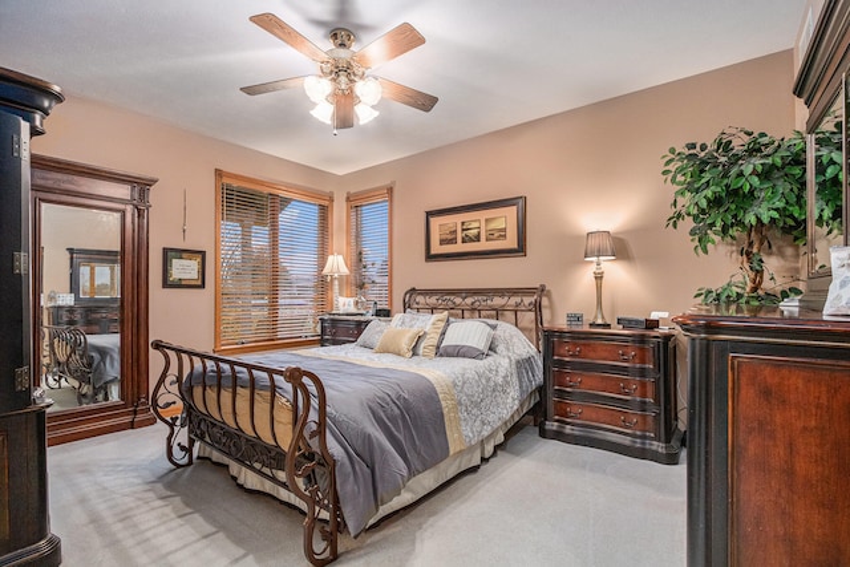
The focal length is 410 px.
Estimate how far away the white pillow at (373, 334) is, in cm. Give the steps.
Endpoints: (381, 319), (363, 348)
Real span ≈ 32.6 cm
Apparent span = √((381 − 363)² + (348 − 319)²) = 34 px
Depth = focal length × real span ÷ apparent span = 410 × 32.6 ÷ 34 = 393.1 cm
